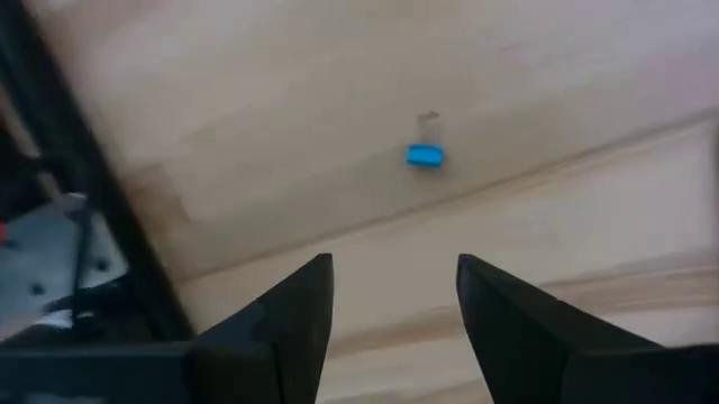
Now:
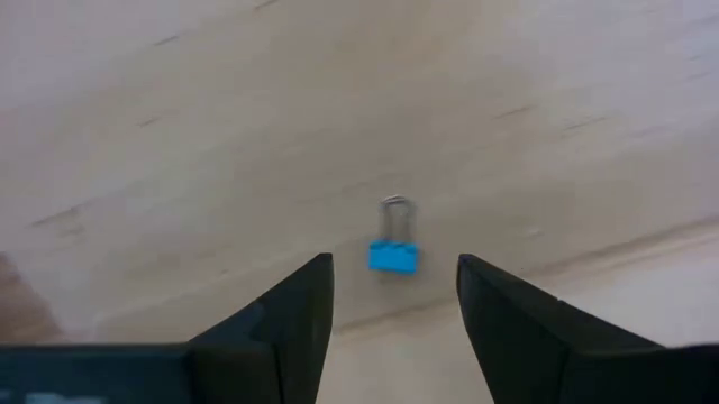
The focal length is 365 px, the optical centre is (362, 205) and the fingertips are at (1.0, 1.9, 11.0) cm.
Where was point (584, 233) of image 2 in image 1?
[576, 136]
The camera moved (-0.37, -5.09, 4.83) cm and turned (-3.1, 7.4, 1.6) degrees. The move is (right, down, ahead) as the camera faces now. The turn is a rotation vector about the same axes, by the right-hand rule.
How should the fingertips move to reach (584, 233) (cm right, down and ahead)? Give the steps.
In image 1: (576, 136)
Lens distortion: small
With the camera's turn undone = (576, 136) rotated by (3.1, -7.4, -1.6) degrees = (517, 115)
Shift in y = 115 - 233 = -118 px
Pixels from centre = 115 - 205 = -90 px
Depth = (focal length · move down - pixels from centre · move ahead) / shift = (365 · (-5.09) - (-90) · 4.83) / (-118) = (-1857.85 - (-434.7)) / (-118) = -1423.15 / (-118) = 12.1 cm
Right of the camera = (x - centre x) · depth / focal length = (584 - 362) · 12.1 / 365 = 7.4 cm
Down from the camera = (y - centre y) · depth / focal length = (233 - 205) · 12.1 / 365 = 0.9 cm
From the fingertips = (right, down, depth) - fingertips = (7.4, 0.9, 12.1) - (1.0, 1.9, 11.0) = (6.4, -1.0, 1.1) cm
Between the fingers? no
